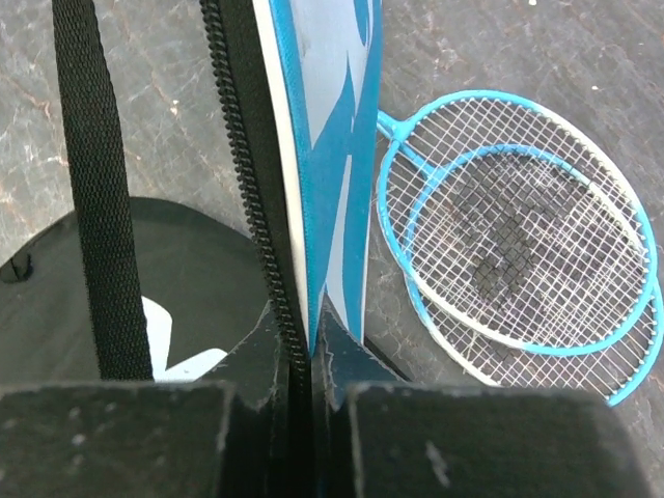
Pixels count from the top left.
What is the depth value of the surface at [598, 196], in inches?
It's 15.7 in away.
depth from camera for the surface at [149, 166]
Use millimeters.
Close to 359 mm.
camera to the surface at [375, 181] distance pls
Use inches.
14.9 in or so.
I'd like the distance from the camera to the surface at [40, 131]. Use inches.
The depth is 13.8 in.
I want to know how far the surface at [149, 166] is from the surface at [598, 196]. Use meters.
About 0.381 m apart.
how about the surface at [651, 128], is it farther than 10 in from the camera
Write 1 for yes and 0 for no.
1
